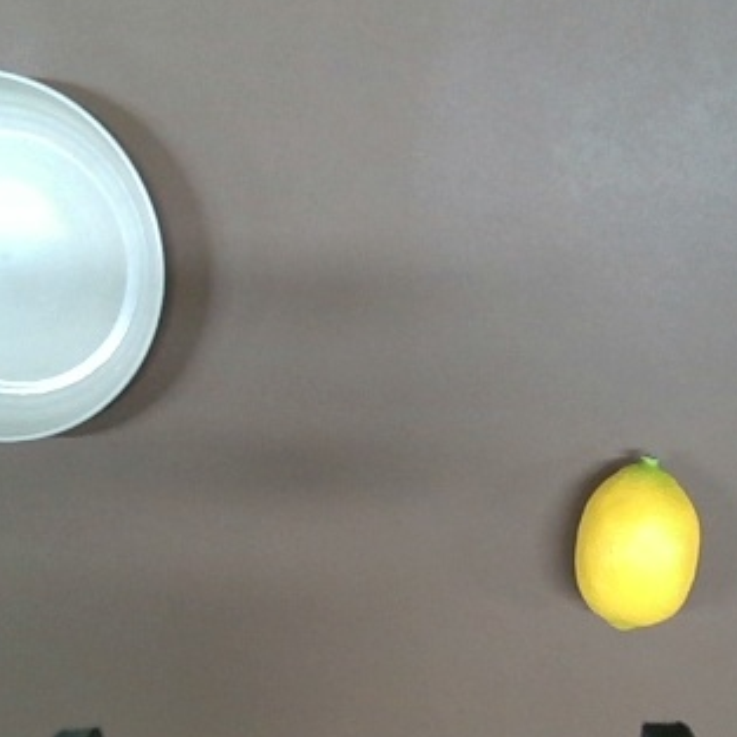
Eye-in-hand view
Width across the lemon, please.
Answer: Looks like 63 mm.
